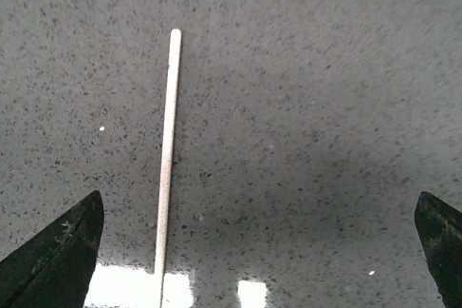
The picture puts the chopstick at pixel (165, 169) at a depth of 24 centimetres.
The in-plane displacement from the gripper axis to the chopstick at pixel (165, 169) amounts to 4 centimetres left and 8 centimetres down.
